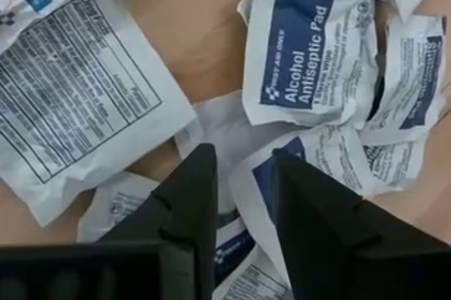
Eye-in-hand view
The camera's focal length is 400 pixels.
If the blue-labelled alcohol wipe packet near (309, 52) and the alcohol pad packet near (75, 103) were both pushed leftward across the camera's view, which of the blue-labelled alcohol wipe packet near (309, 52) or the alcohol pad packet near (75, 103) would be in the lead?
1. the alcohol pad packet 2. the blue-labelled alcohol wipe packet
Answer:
1
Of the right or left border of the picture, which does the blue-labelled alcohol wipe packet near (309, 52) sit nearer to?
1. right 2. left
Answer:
1
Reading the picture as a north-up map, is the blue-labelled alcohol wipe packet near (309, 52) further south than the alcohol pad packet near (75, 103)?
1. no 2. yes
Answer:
1
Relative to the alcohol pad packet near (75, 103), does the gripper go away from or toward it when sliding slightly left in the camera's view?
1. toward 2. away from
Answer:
1
